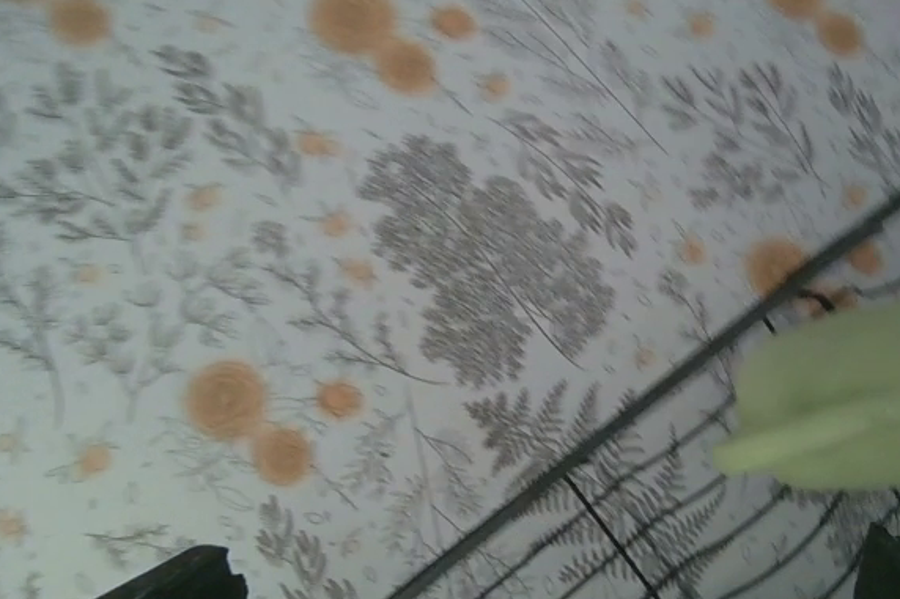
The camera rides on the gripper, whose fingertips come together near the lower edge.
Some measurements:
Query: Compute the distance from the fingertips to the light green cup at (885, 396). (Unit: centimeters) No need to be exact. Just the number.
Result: 20
